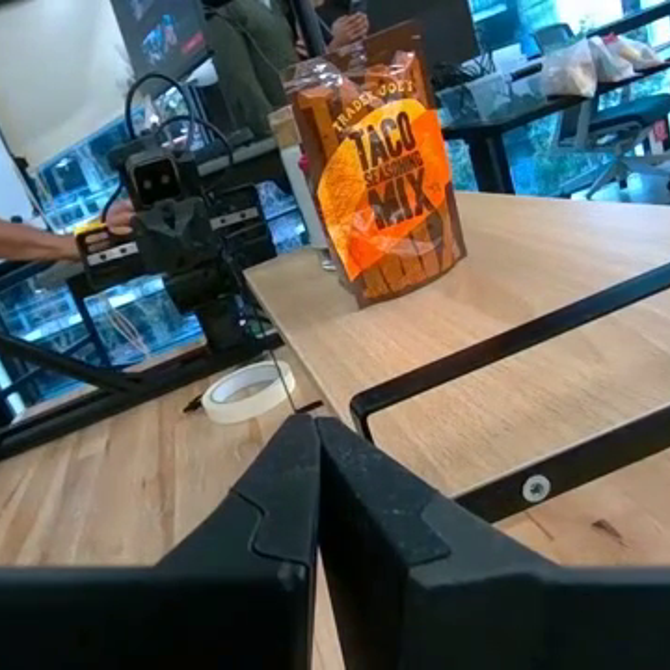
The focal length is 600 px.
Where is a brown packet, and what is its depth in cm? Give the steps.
Pixel: (361, 93)
Endpoints: (350, 48), (409, 290)
Span in pixels = √((409 − 350)² + (290 − 48)²) = 249 px
Physical span ≈ 12.3 cm
Distance from the camera = focal length × physical span ÷ span in pixels = 600 × 12.3 ÷ 249 = 29.6 cm
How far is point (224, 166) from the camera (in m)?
1.086
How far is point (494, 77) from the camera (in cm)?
221.1
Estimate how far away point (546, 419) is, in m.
0.171
